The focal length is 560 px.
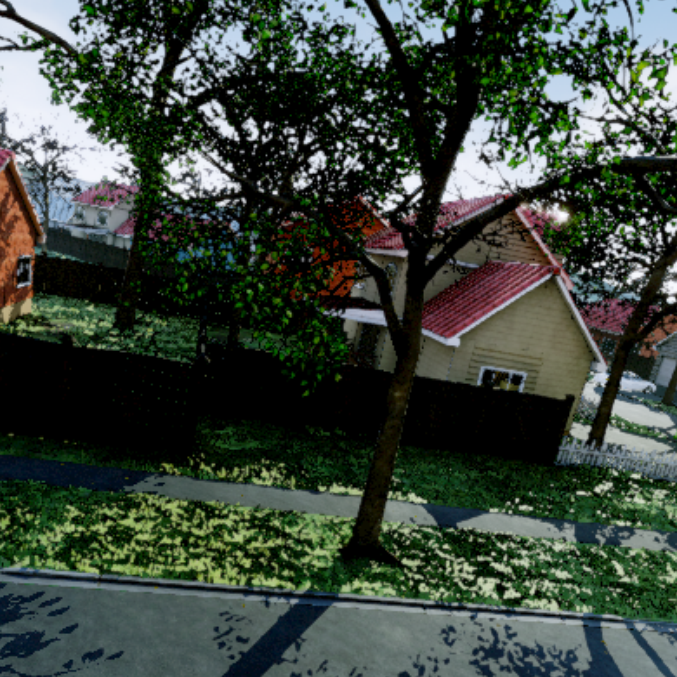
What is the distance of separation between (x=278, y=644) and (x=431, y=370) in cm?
1706

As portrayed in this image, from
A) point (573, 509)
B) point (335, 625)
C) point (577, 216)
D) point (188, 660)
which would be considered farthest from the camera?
point (573, 509)

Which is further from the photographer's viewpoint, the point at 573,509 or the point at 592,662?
the point at 573,509

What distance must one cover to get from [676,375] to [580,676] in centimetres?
3785

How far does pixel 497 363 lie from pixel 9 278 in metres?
20.9

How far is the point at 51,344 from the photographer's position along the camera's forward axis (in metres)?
12.3

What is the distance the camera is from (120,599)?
7952mm

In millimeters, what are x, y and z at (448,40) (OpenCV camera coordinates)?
(1328, -3644, 7525)

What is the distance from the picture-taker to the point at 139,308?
3454cm

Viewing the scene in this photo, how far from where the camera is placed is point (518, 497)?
15633 millimetres

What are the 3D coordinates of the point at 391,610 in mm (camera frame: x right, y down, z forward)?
(913, 4784, 9361)

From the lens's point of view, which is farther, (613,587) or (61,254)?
(61,254)

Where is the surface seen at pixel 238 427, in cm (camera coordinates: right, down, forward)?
(-298, 270, 1601)

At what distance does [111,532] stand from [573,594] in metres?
9.22

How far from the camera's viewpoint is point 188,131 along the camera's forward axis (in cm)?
1188

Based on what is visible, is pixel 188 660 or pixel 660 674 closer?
pixel 188 660

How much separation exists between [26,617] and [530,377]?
20.2 m

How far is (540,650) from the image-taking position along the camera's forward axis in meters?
9.18

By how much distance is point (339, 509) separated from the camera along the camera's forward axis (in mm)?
12570

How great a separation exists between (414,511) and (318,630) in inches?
218

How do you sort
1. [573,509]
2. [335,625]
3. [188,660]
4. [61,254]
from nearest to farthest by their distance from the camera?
[188,660]
[335,625]
[573,509]
[61,254]

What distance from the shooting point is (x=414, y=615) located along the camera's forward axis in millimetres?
9362

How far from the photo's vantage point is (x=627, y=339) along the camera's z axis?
810 inches
